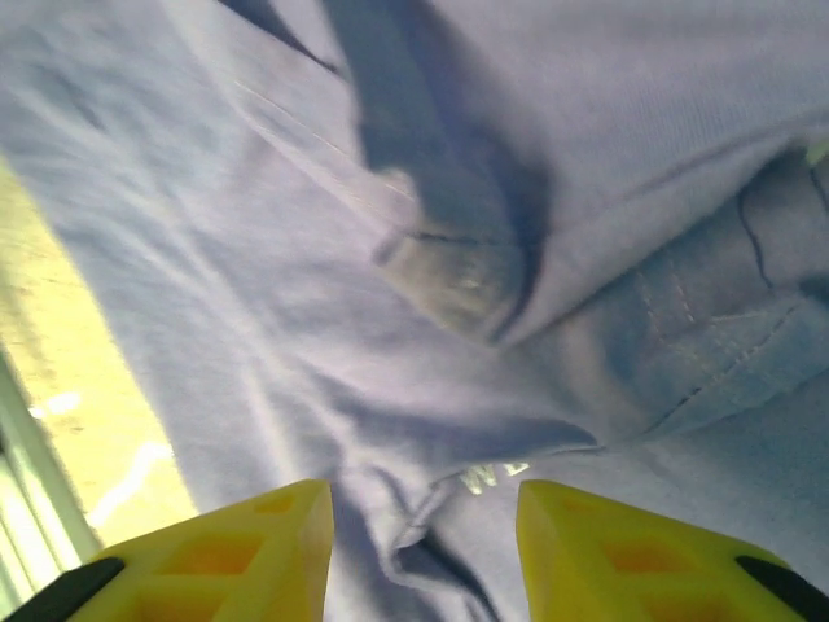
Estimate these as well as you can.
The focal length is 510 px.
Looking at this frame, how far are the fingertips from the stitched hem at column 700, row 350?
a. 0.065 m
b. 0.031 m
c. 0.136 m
a

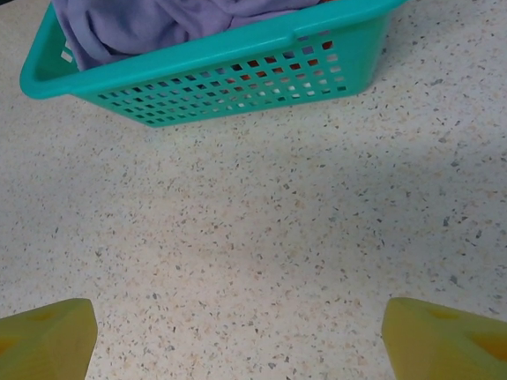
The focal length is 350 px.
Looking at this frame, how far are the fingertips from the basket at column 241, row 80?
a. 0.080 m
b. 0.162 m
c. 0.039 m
b

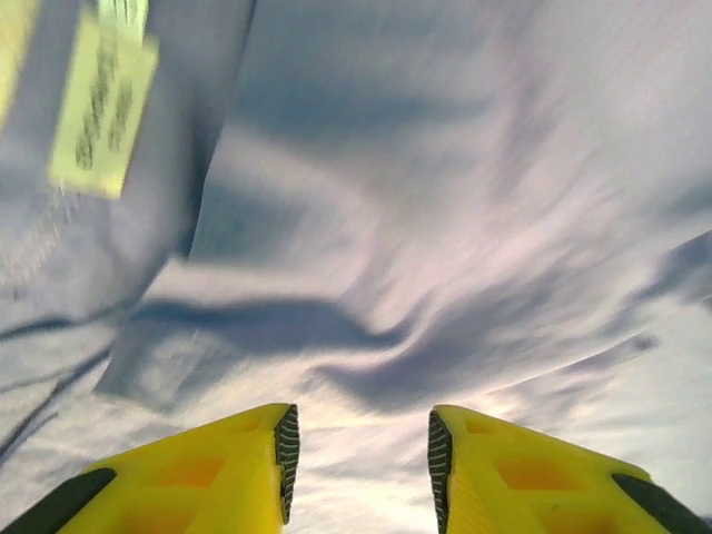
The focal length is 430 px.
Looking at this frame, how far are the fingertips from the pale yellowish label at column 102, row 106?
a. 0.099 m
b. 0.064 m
a

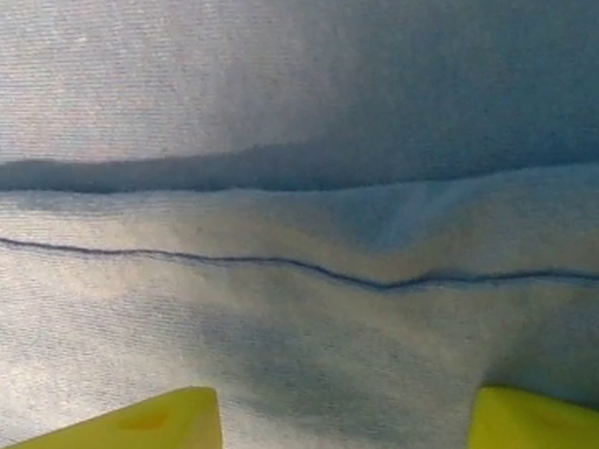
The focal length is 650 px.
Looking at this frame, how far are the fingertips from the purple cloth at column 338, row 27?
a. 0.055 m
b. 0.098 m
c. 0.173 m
a

